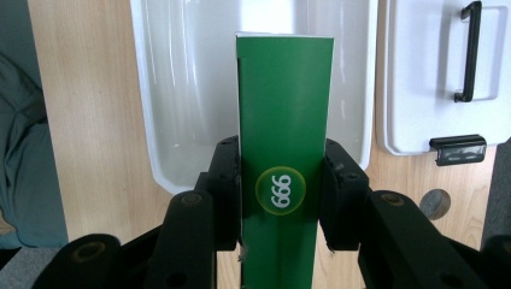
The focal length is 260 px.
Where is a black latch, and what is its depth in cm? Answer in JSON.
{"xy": [462, 149], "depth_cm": 32.7}
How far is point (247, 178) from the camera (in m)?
0.090
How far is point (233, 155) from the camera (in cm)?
9.2
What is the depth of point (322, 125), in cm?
8.6
